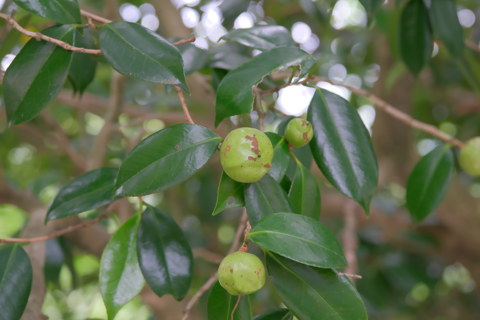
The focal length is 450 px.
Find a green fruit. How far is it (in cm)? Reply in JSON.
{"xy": [246, 154], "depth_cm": 23.5}
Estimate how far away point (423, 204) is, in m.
0.39
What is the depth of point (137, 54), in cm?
25.8
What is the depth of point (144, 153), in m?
0.25
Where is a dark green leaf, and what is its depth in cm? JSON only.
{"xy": [342, 147], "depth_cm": 28.7}
